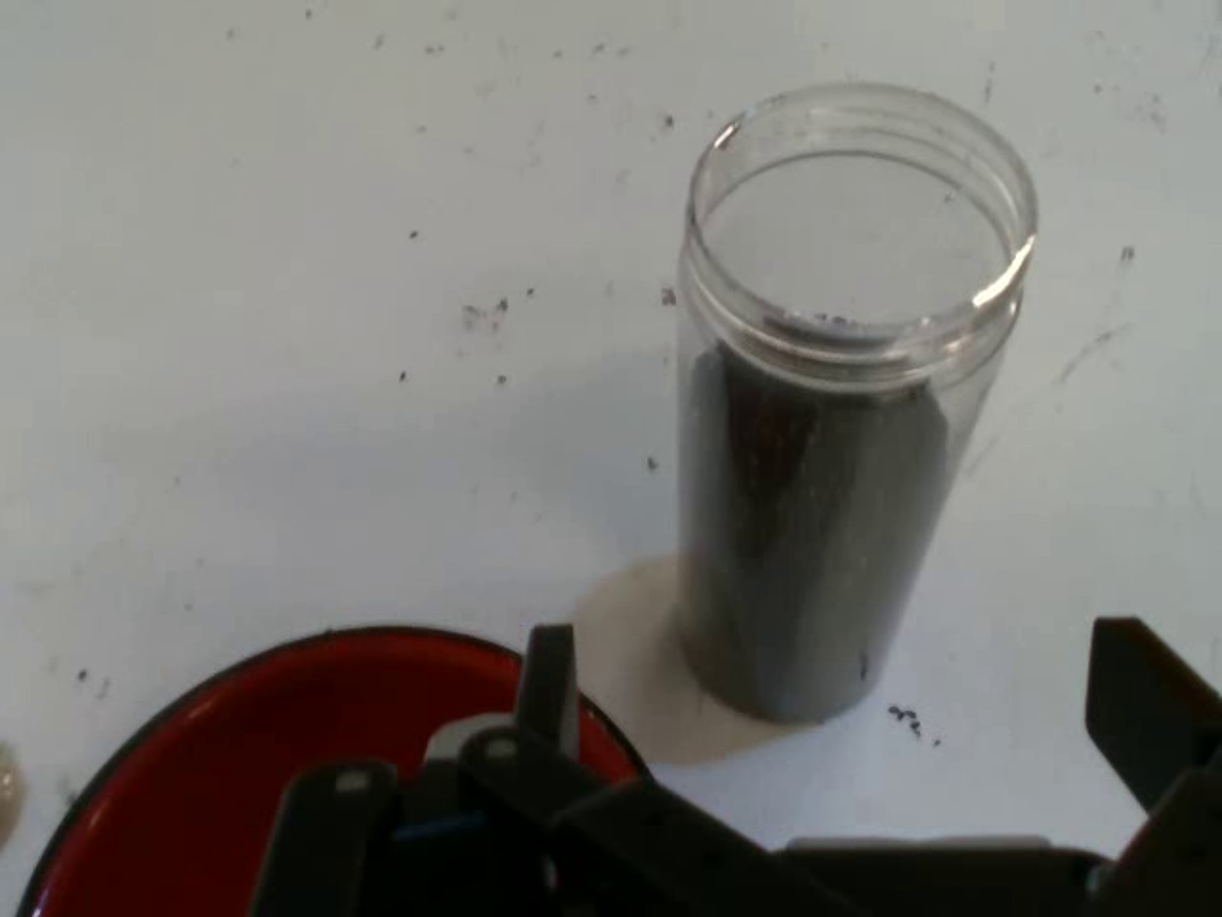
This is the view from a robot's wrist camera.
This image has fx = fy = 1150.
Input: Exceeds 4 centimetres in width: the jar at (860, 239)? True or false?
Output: true
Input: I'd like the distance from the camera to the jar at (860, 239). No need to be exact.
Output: 21 centimetres
